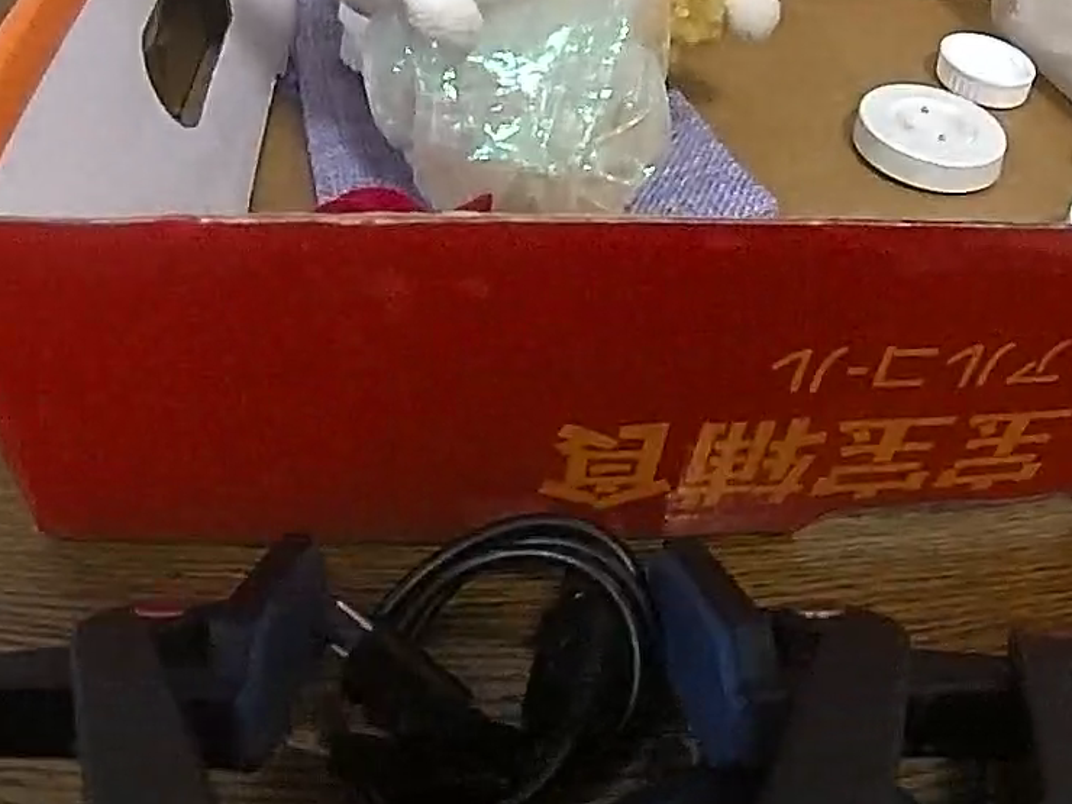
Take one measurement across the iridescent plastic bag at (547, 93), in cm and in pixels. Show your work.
Real span: about 5.9 cm
Opposite edges: (369, 96), (667, 92)
Apparent span = sqrt((667 - 369)^2 + (96 - 92)^2) = 298 px
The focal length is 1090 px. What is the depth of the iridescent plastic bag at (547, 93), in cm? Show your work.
Distance = focal length * real span / apparent span = 1090 * 5.9 / 298 = 21.6 cm
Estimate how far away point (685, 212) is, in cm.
23.6
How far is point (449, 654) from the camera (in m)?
0.163
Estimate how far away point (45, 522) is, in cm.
17.1
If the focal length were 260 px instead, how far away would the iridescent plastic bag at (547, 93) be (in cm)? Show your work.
Distance = focal length * real span / apparent span = 260 * 5.9 / 298 = 5.1 cm
